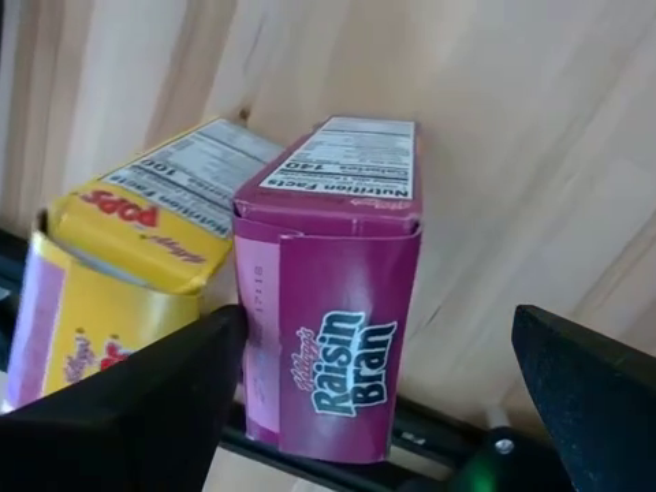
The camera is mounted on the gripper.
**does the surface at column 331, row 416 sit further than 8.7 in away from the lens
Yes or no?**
No

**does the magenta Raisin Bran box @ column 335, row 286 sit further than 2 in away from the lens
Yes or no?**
Yes

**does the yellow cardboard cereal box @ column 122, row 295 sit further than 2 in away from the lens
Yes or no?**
Yes

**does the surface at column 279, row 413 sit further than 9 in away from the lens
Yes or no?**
No

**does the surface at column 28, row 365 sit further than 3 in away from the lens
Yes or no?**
Yes

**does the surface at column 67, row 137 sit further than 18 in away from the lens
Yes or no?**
No

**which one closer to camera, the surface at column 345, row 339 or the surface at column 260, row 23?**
surface at column 345, row 339

